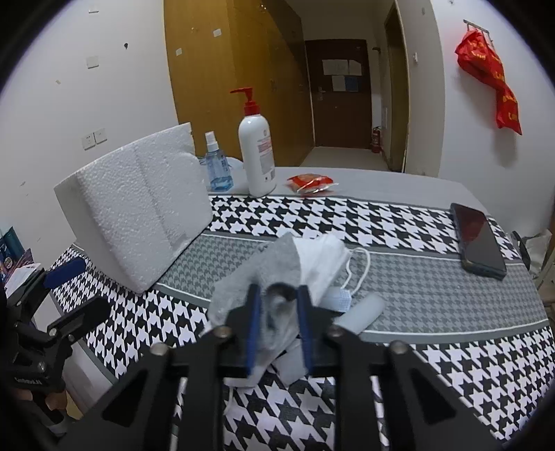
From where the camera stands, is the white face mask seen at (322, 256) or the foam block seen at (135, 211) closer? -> The white face mask
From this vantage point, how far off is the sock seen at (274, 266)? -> 0.130 metres
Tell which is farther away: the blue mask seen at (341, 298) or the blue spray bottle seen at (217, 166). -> The blue spray bottle
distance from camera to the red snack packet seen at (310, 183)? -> 0.354 metres
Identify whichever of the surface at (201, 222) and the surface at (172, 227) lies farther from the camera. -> The surface at (201, 222)
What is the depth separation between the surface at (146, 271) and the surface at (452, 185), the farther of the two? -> 0.140 metres
